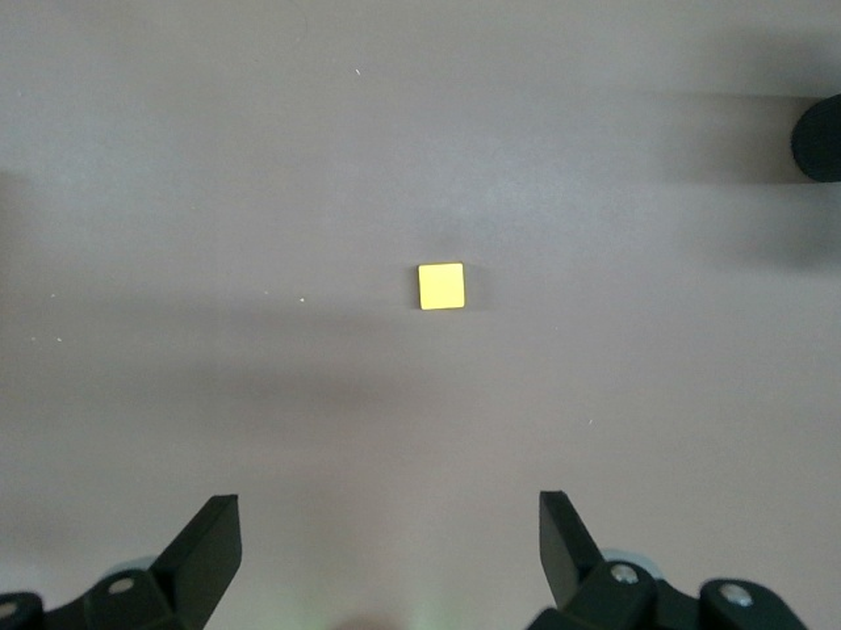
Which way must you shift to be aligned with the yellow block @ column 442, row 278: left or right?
Right
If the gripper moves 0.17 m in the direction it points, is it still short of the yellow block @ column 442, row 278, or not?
Yes
